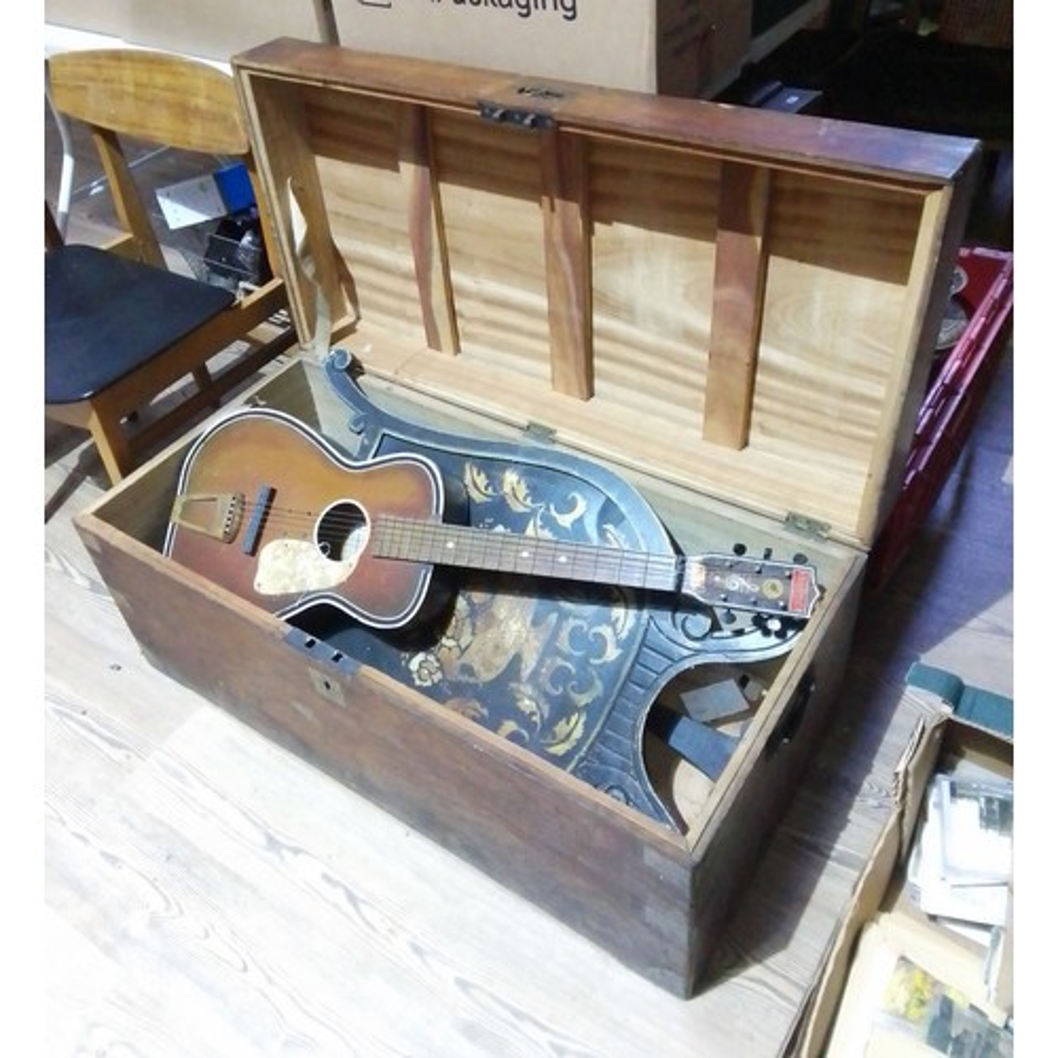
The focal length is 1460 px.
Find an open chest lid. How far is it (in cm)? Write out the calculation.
Location: (621, 269)
Edge pixels: (259, 155), (932, 358)
Size in pixels = √((932 - 259)² + (358 - 155)²) = 703 px
Real size ≈ 99.8 cm
Depth = focal length · real size / size in pixels = 1460 · 99.8 / 703 = 207.3 cm
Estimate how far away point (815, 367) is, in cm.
198.6
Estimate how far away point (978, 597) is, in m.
2.43
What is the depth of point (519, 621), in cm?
218.2
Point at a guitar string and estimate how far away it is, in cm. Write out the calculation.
Location: (483, 544)
Edge pixels: (267, 515), (678, 570)
Size in pixels = √((678 - 267)² + (570 - 515)²) = 415 px
Real size ≈ 60.3 cm
Depth = focal length · real size / size in pixels = 1460 · 60.3 / 415 = 212.1 cm
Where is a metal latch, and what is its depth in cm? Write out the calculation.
Location: (523, 111)
Edge pixels: (481, 115), (561, 98)
Size in pixels = √((561 - 481)² + (115 - 98)²) = 82 px
Real size ≈ 10.6 cm
Depth = focal length · real size / size in pixels = 1460 · 10.6 / 82 = 188.7 cm
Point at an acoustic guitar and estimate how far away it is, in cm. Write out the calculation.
Location: (400, 536)
Edge pixels: (178, 498), (813, 599)
Size in pixels = √((813 - 178)² + (599 - 498)²) = 643 px
Real size ≈ 97.6 cm
Depth = focal length · real size / size in pixels = 1460 · 97.6 / 643 = 221.6 cm
